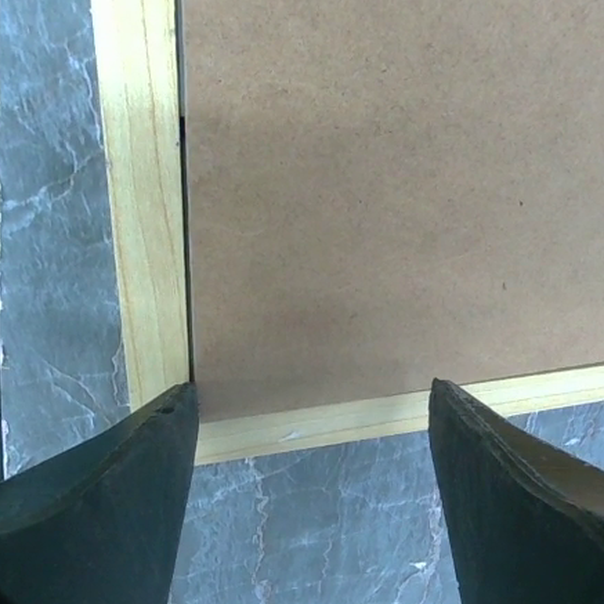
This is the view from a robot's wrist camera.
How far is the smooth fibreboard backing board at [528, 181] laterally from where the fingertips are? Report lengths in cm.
Right: 6.1 cm
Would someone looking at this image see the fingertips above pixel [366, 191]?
No
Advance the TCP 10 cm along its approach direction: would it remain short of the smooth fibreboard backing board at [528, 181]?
No
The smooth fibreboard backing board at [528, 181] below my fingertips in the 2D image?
No
